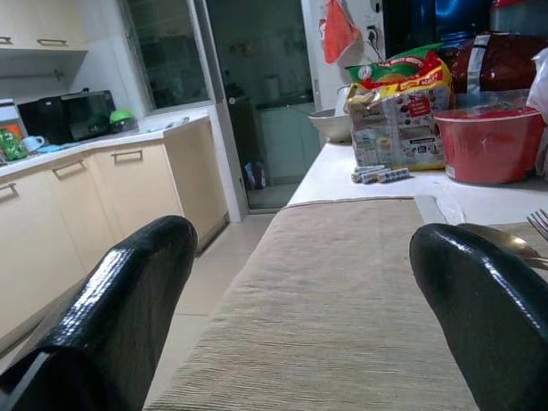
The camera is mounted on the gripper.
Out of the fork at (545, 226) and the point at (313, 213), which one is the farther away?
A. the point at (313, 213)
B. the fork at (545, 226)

A

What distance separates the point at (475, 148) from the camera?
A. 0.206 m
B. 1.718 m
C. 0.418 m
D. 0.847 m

C

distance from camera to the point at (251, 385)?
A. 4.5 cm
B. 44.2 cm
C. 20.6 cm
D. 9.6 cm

C

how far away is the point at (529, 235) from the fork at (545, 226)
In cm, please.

2.3 cm

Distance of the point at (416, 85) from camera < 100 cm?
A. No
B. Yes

B

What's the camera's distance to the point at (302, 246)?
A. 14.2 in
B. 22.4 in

A

